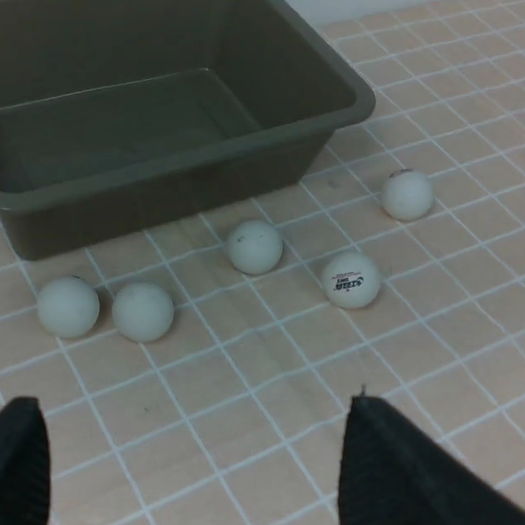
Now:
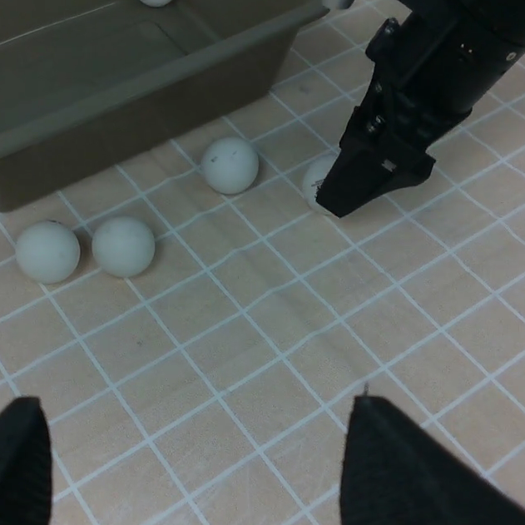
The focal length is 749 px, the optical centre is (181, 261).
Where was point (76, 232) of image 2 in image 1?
[98, 291]
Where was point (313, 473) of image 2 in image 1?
out of view
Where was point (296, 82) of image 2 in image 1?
[326, 175]
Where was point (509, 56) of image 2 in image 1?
moved
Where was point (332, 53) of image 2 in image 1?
[363, 154]
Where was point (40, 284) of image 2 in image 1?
[56, 337]
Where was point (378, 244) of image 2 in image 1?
[391, 344]
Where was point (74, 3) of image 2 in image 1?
[124, 70]
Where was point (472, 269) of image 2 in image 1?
[480, 382]
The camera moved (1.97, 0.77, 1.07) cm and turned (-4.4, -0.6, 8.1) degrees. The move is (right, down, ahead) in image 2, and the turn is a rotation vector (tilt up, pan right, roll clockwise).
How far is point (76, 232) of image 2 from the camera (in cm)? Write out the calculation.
Match in image 1: (98, 291)
Lens distortion: small
Corrected for the turn = (98, 291) rotated by (4.4, 0.6, -8.1) degrees = (107, 244)
Disparity in x = 107 - 76 = 31 px
Pixels from centre = 107 - 181 = -74 px
Depth = (focal length · move right - pixels from centre · move ahead) / disparity = (749 · 1.97 - (-74) · 1.07) / 31 = (1475.53 - (-79.18)) / 31 = 1554.71 / 31 = 50.2 cm
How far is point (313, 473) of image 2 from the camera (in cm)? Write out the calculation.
Match in image 1: out of view, so can't triangulate
Depth ≈ 41.1 cm
